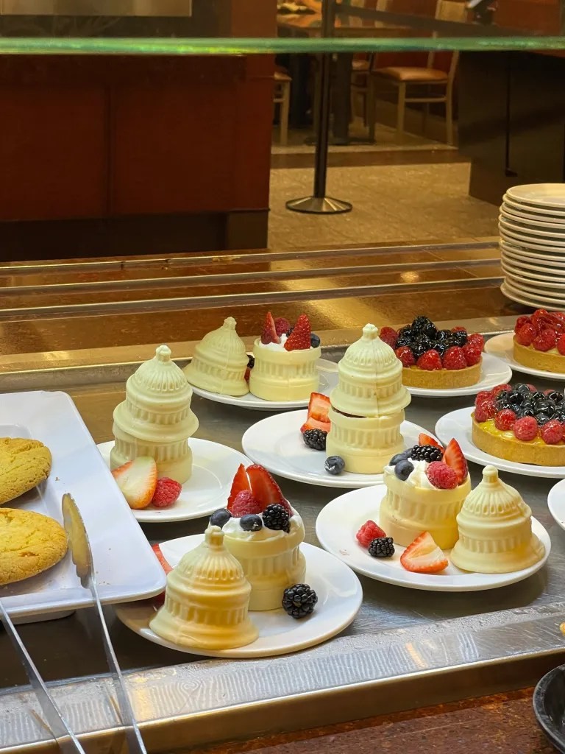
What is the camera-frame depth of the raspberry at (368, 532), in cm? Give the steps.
Edge pixels: (357, 543), (380, 528)
Physical size across the view ≈ 2.5 cm
Size in pixels = sqrt((380 - 357)^2 + (543 - 528)^2) = 27 px
Focal length ≈ 1050 px
Distance = focal length * physical size / size in pixels = 1050 * 2.5 / 27 = 97.2 cm
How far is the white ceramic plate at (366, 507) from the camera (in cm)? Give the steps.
Edge pixels: (315, 521), (542, 567)
Physical size across the view ≈ 20.7 cm
Size in pixels = sqrt((542 - 315)^2 + (567 - 521)^2) = 232 px
Distance = focal length * physical size / size in pixels = 1050 * 20.7 / 232 = 93.7 cm
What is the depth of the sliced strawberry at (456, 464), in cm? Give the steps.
Edge pixels: (446, 445), (465, 481)
Physical size across the view ≈ 3.9 cm
Size in pixels = sqrt((465 - 446)^2 + (481 - 445)^2) = 41 px
Distance = focal length * physical size / size in pixels = 1050 * 3.9 / 41 = 99.9 cm
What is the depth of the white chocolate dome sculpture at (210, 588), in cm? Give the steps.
Edge pixels: (210, 526), (209, 650)
Physical size across the view ≈ 9.3 cm
Size in pixels = sqrt((210 - 209)^2 + (650 - 526)^2) = 124 px
Distance = focal length * physical size / size in pixels = 1050 * 9.3 / 124 = 78.8 cm
